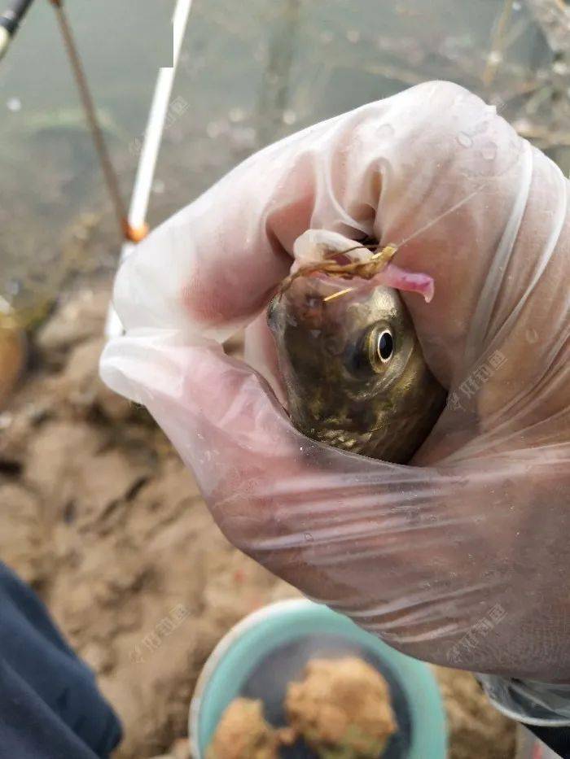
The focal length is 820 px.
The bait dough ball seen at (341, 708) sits 37.2 centimetres from the camera.
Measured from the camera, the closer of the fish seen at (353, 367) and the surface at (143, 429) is the fish seen at (353, 367).
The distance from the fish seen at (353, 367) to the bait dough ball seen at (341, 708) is 22.9 centimetres.
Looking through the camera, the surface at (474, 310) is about 22.4 centimetres away.
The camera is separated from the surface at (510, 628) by 22.7 centimetres.
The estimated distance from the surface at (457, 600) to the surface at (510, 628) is 1.7 centimetres.
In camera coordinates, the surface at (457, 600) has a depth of 22.7 centimetres.
